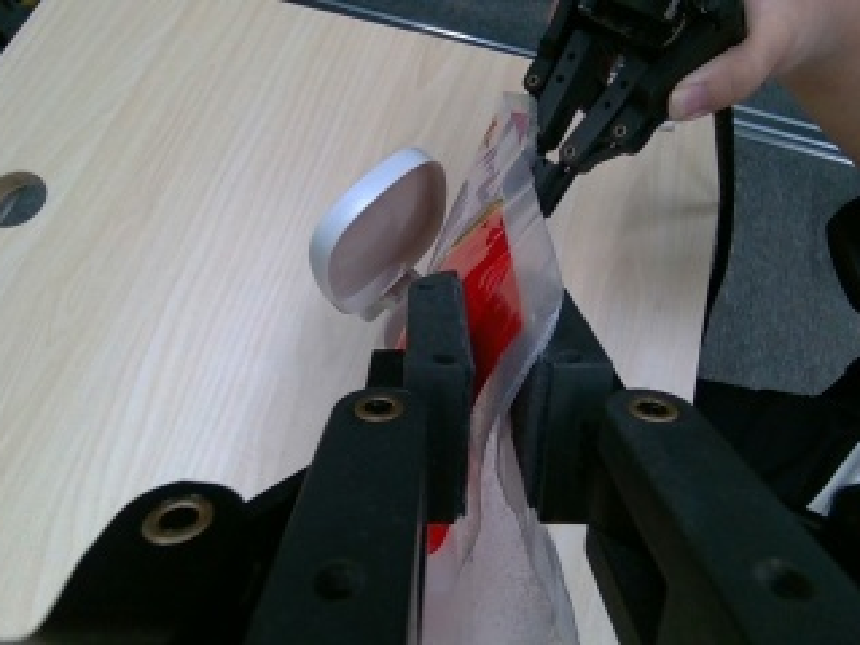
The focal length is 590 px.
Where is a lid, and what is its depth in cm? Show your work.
Pixel: (377, 229)
Edge pixels: (333, 303), (426, 155)
Size in pixels = √((426 − 333)² + (303 − 155)²) = 175 px
Real size ≈ 7.6 cm
Depth = focal length × real size ÷ size in pixels = 590 × 7.6 ÷ 175 = 25.6 cm
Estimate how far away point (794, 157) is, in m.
1.206
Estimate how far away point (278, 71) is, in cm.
48.2
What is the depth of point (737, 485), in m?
0.063
